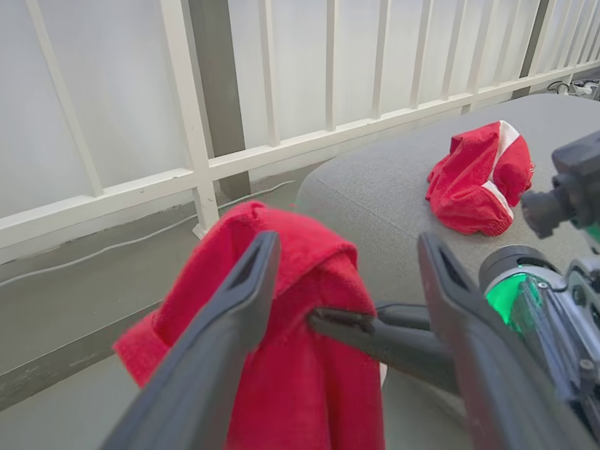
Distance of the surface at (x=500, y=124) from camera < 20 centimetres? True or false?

False.

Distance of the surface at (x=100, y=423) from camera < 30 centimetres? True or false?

False.

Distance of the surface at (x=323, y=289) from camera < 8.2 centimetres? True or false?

False.

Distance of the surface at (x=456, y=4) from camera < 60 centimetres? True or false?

False.

